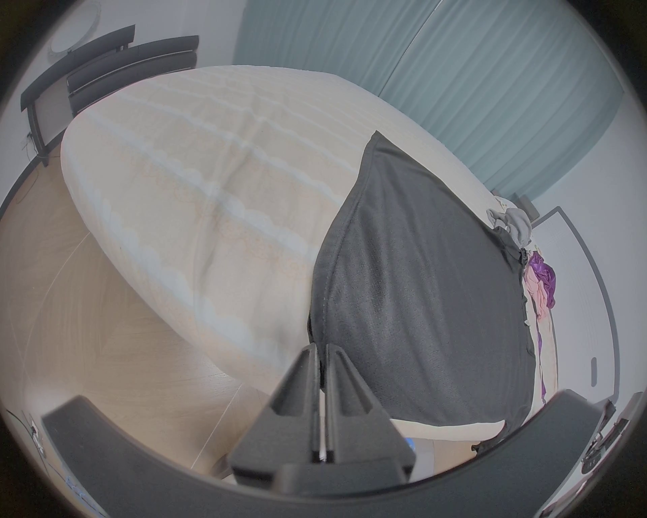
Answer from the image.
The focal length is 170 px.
the spot at pixel 309,156-to-spot at pixel 430,141 depth gap ... 47.1 cm
depth order the spot at pixel 258,143 vs the spot at pixel 287,231 - farther ... the spot at pixel 258,143
the spot at pixel 272,268 to the spot at pixel 430,141 straight line ... 97.7 cm
depth at the spot at pixel 272,268 ... 12.1 cm
camera range to the spot at pixel 439,217 ... 25.4 cm
